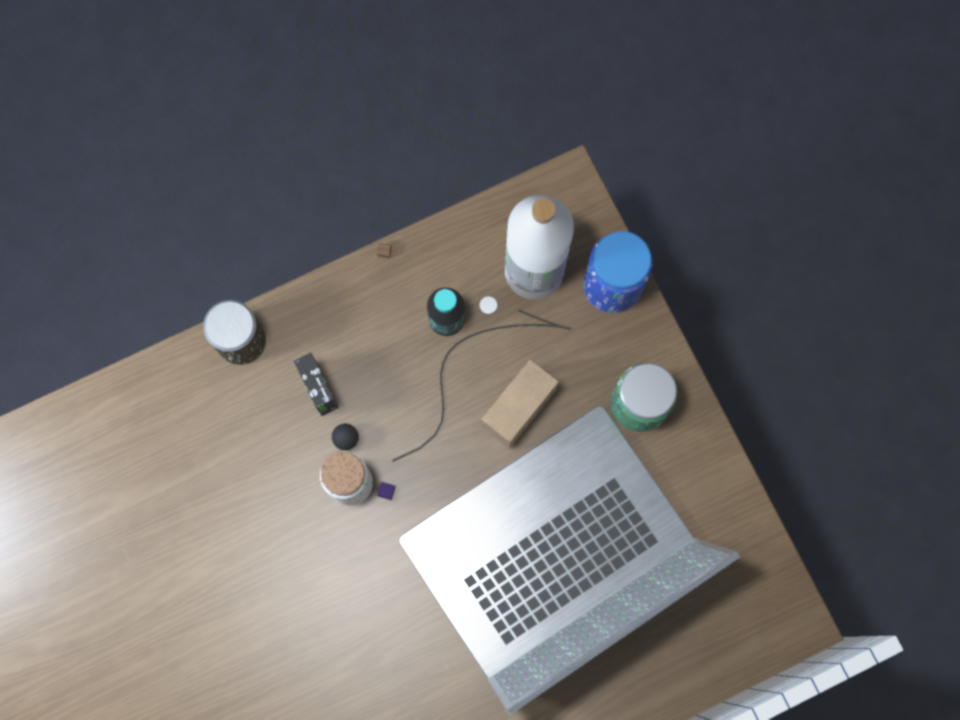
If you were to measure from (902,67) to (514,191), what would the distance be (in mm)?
1223

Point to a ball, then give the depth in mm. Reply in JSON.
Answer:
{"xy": [345, 436], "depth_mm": 2078}

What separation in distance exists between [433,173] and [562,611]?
1195 mm

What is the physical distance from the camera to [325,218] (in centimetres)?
295.3

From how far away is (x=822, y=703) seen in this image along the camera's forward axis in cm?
276.7

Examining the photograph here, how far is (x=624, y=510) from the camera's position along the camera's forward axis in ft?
6.839

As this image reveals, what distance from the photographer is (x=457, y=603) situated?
2.060 m

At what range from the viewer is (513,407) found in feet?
6.734

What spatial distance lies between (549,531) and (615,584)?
12.0cm

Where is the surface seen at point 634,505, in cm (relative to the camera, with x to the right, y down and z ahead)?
(22.3, 21.0, 208.7)

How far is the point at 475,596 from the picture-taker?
6.760ft

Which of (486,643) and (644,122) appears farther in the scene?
(644,122)

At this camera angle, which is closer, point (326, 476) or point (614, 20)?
point (326, 476)

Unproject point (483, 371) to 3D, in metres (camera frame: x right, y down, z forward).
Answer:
(0.005, 0.017, 2.137)

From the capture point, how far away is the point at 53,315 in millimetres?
2913

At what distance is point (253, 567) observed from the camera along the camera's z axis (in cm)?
208.1

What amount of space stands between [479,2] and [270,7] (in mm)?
439

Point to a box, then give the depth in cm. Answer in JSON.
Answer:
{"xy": [519, 404], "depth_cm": 205.3}
